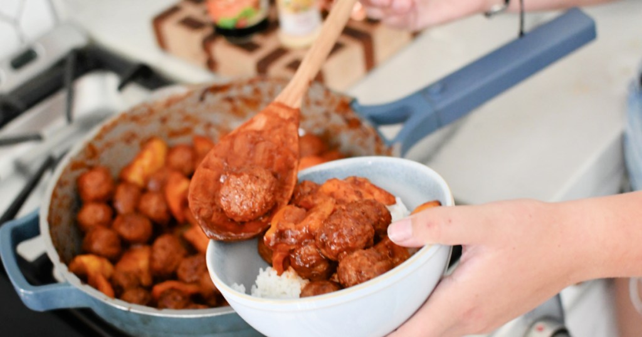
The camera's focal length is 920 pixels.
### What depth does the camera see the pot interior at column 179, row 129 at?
Roughly 783 millimetres from the viewpoint.

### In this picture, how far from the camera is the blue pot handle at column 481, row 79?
That's 685 millimetres.

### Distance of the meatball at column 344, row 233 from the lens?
Somewhere near 519 millimetres.

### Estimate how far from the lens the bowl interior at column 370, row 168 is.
It's 582 millimetres away.

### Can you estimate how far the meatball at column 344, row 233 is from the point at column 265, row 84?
About 246 millimetres.

